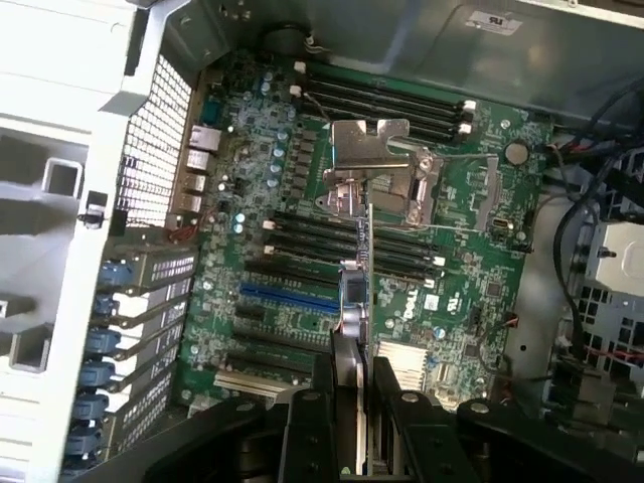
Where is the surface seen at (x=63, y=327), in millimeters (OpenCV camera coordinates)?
(-130, 41, 197)

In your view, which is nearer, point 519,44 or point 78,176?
point 519,44

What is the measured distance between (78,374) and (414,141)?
0.969 ft

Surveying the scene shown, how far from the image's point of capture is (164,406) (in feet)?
1.11

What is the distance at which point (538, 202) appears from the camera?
1.149 feet

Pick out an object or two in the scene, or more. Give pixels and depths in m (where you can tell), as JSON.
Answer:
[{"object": "silver CPU socket", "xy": [376, 167]}, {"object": "green motherboard", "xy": [271, 190], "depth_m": 0.346}, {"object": "gpu", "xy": [357, 292], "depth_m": 0.147}]

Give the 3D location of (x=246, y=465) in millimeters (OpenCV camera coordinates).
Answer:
(-18, 53, 96)

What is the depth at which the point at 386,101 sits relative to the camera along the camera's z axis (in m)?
0.34

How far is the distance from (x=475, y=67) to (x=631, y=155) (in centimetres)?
16.4

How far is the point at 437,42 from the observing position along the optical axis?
276 mm

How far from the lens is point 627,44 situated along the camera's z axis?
8.91 inches

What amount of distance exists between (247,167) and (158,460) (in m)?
0.29

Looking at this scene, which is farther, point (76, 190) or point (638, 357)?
point (76, 190)

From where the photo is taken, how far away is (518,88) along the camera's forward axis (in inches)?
12.27

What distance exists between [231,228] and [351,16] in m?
0.19

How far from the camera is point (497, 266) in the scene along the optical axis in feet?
1.14

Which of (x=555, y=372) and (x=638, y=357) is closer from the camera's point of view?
(x=638, y=357)

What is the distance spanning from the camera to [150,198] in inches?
10.59
